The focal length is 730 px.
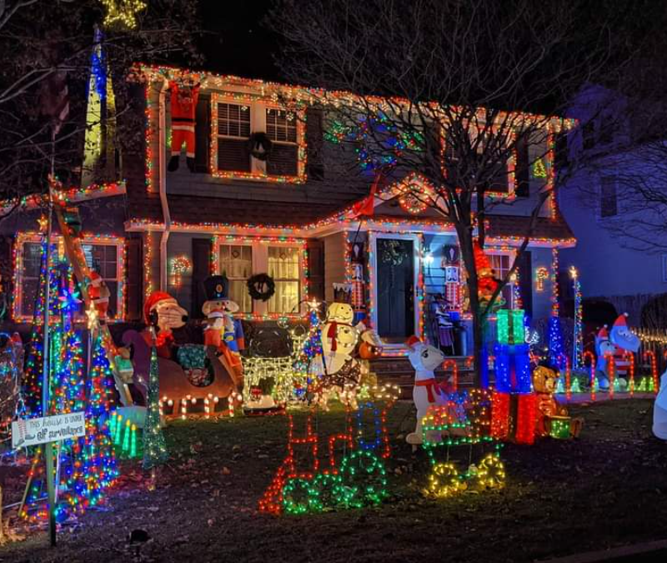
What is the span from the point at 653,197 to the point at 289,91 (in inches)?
339

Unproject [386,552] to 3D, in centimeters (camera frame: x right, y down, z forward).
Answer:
(40, 203, 547)

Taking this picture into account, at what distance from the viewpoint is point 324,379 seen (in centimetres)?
1384

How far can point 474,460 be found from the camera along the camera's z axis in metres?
8.70

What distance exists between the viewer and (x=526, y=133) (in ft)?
36.1

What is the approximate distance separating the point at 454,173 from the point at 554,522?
6778 millimetres

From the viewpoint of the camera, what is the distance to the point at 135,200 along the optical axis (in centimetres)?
1585

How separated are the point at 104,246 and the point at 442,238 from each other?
8.24 meters

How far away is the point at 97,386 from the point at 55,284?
118cm

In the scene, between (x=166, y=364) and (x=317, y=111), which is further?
(x=317, y=111)

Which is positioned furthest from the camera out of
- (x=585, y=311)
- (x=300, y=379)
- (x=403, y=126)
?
(x=585, y=311)

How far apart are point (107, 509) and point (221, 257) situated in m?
10.5

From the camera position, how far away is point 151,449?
8164 mm

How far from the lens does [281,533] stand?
5949 mm

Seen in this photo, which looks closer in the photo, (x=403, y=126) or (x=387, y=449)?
(x=387, y=449)

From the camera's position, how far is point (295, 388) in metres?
13.8

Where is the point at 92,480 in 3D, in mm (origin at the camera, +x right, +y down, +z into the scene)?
(-2292, 1884, 6941)

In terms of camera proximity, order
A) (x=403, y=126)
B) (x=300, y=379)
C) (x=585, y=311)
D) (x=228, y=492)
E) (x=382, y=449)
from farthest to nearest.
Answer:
1. (x=585, y=311)
2. (x=300, y=379)
3. (x=403, y=126)
4. (x=382, y=449)
5. (x=228, y=492)

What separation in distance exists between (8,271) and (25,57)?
7.60 meters

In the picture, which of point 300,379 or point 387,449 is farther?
point 300,379

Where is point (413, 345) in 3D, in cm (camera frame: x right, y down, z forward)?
(100, 80, 912)

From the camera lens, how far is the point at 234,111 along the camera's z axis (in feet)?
56.6

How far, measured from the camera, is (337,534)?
5.94 metres
